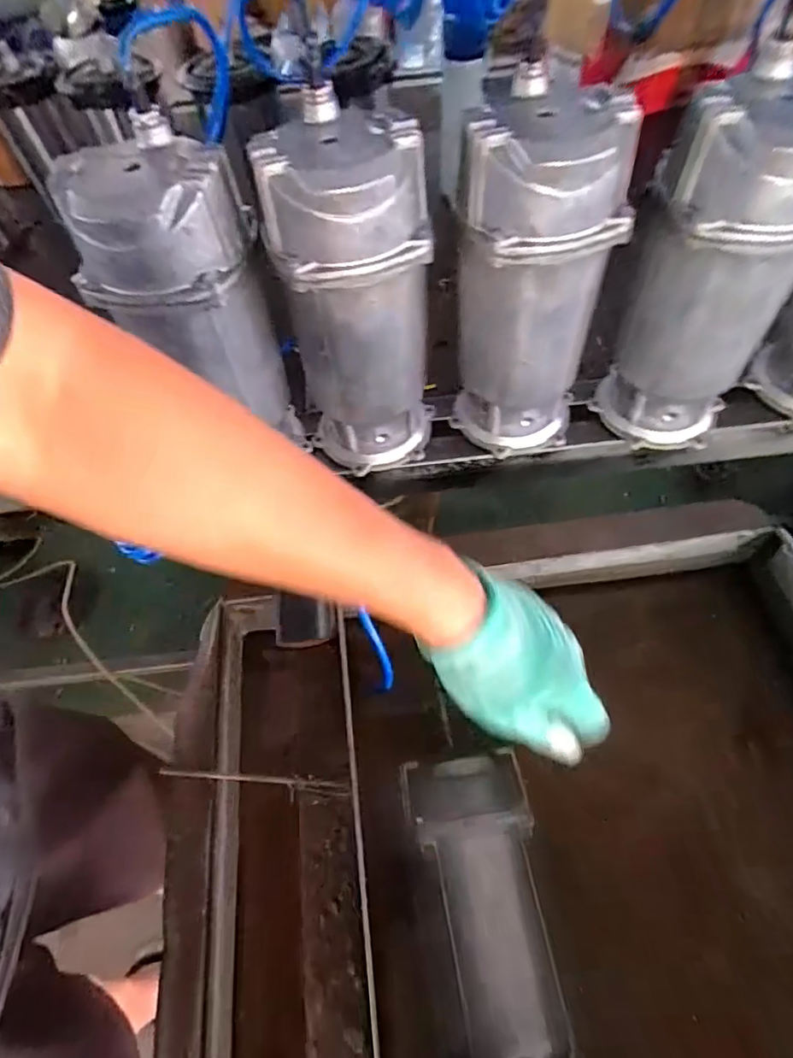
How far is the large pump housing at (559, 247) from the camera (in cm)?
49.8
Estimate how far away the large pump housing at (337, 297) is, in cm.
49.9
